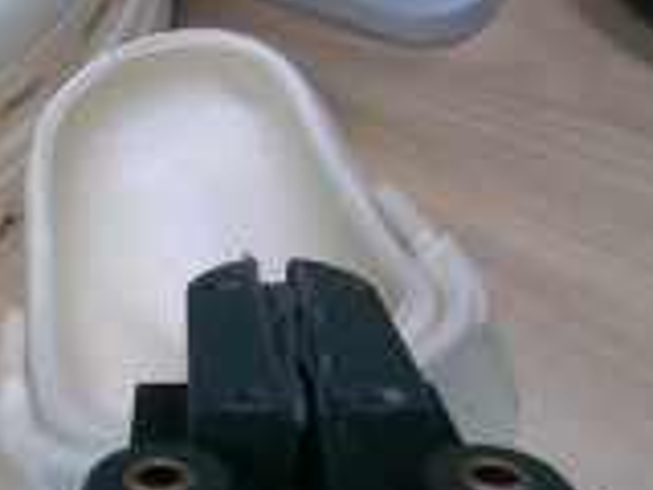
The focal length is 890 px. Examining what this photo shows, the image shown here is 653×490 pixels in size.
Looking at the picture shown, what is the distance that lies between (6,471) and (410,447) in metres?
0.176

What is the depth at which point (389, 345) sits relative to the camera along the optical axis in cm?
9.0

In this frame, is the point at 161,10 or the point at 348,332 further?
the point at 161,10

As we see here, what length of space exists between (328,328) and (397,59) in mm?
209

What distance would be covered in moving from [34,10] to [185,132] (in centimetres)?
6.5

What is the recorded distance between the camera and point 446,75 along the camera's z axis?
0.927 ft

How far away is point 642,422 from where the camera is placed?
8.53 inches

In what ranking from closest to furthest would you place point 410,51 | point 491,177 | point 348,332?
1. point 348,332
2. point 491,177
3. point 410,51

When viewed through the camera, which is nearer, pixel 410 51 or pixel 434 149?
pixel 434 149

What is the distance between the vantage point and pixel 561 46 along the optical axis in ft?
0.932

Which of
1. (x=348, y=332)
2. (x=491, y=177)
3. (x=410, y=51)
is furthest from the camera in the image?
(x=410, y=51)

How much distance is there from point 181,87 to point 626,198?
4.82 inches

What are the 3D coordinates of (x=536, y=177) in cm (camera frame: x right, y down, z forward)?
(5.7, -1.8, 25.8)

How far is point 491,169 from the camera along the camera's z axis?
261 millimetres

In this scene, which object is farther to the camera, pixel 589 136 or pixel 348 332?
pixel 589 136

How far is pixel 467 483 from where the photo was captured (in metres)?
0.073

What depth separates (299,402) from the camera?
8.5cm

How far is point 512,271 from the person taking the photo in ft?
0.796

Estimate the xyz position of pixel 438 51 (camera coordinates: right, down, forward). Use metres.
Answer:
(0.034, -0.060, 0.289)

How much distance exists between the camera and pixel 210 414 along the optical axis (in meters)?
0.078

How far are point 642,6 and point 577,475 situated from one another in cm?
14.1

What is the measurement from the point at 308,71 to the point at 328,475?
0.738 feet

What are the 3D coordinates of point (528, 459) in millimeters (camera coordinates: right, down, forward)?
(17, 18, 76)
